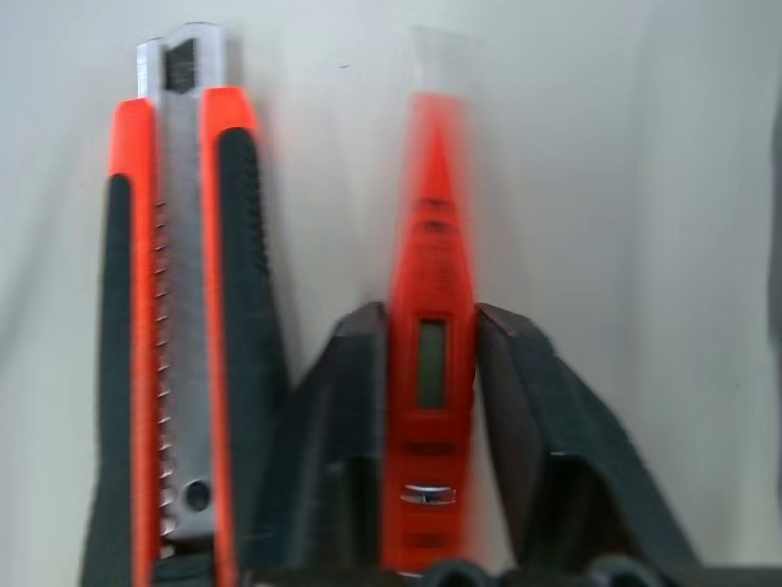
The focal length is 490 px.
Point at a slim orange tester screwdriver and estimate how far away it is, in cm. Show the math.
Pixel: (428, 268)
Edges: (389, 330), (476, 333)
Size in the image = √((476 − 389)² + (333 − 330)²) = 87 px
Physical size ≈ 1.6 cm
Distance from the camera = focal length × physical size ÷ size in the image = 490 × 1.6 ÷ 87 = 9.0 cm
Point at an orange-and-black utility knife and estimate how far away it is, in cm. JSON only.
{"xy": [183, 306], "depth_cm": 9.4}
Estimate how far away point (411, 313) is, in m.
0.089
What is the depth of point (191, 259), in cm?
9.7
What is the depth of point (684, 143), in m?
0.103
